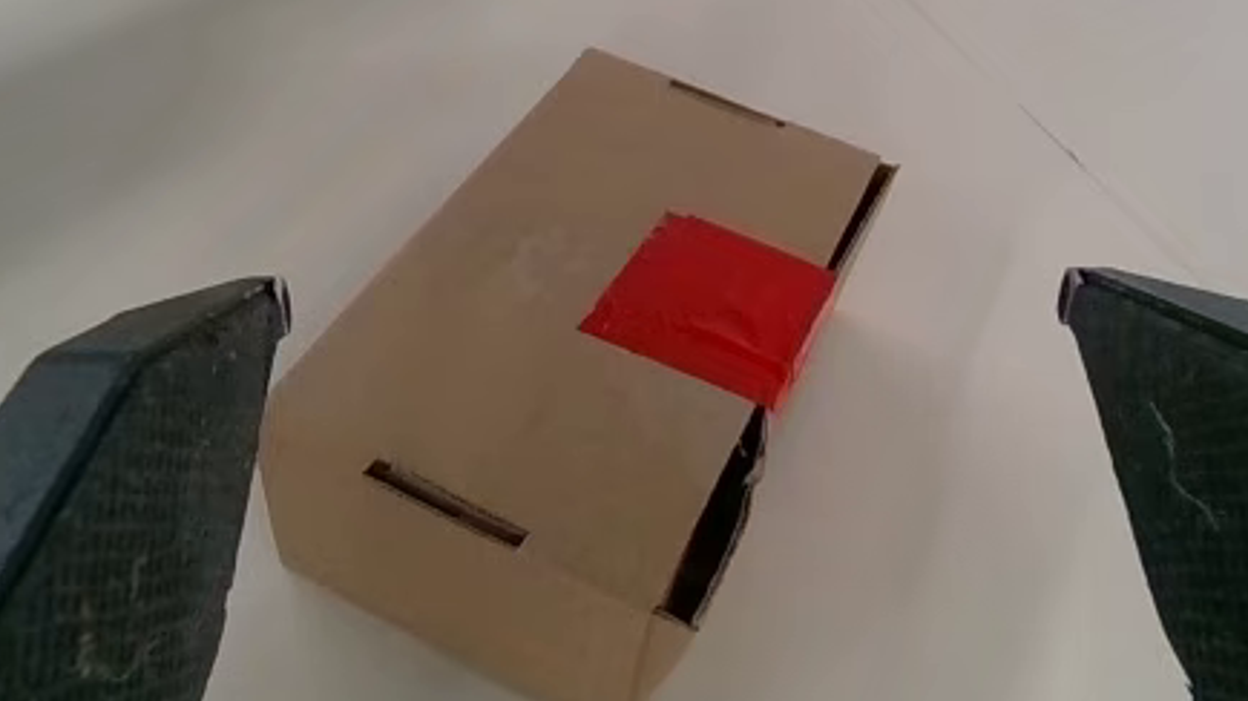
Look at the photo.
How much is the width of the red tape at pixel (708,311)? Report lengths in m. No need to be exact. Answer: About 0.04 metres
how far away is the red tape at pixel (708,311) from the camera in this shot
Report lengths in m. No need to be exact. Answer: About 0.25 metres
